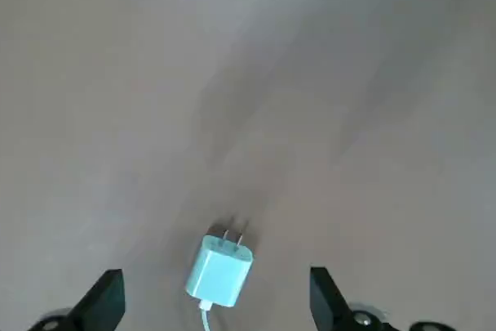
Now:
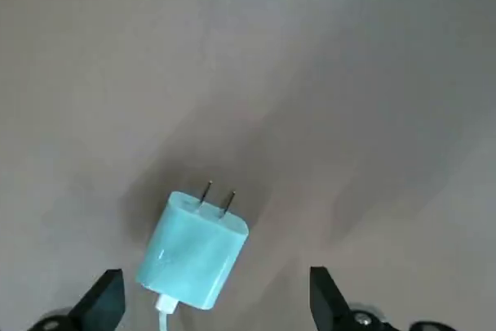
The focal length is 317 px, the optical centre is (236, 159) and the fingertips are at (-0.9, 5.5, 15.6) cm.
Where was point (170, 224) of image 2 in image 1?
[205, 259]
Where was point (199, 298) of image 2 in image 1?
[225, 300]
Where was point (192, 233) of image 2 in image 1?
[218, 263]
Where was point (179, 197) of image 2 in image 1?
[208, 239]
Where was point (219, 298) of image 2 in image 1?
[239, 299]
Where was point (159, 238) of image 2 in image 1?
[198, 266]
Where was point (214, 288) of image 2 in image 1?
[234, 294]
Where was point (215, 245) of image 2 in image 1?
[232, 269]
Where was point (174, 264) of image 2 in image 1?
[208, 281]
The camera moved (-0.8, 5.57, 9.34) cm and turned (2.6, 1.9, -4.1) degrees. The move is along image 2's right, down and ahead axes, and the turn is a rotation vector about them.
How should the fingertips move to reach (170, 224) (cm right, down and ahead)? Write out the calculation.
Same point in image 1: (205, 259)
Lens distortion: small
With the camera's turn undone = (205, 259) rotated by (-2.6, -1.9, 4.1) degrees = (186, 273)
Disparity in y = 273 - 224 = 49 px
Pixels from centre = 273 - 159 = 114 px
Depth = (focal length × move down - pixels from centre × move ahead) / disparity = (317 × 5.57 - 114 × 9.34) / 49 = (1765.69 - 1064.76) / 49 = 700.93 / 49 = 14.3 cm
Right of the camera = (x - centre x) × depth / focal length = (170 - 236) × 14.3 / 317 = -3.0 cm
Down from the camera = (y - centre y) × depth / focal length = (224 - 159) × 14.3 / 317 = 2.9 cm
From the fingertips = (right, down, depth) - fingertips = (-3.0, 2.9, 14.3) - (-0.9, 5.5, 15.6) = (-2.1, -2.6, -1.3) cm
Is that point where the fingertips would close? no
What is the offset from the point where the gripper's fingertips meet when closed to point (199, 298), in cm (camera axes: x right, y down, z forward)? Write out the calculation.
Same point in image 1: (225, 300)
Lens distortion: small, but the point shifts too little to triangulate reliably
Depth ≈ 15.2 cm
Right of the camera = (x - centre x) × depth / focal length = (199 - 236) × 15.2 / 317 = -1.8 cm
Down from the camera = (y - centre y) × depth / focal length = (298 - 159) × 15.2 / 317 = 6.7 cm
From the fingertips = (right, down, depth) - fingertips = (-1.8, 6.7, 15.2) - (-0.9, 5.5, 15.6) = (-0.9, 1.2, -0.4) cm
Is that point where the fingertips would close? maybe
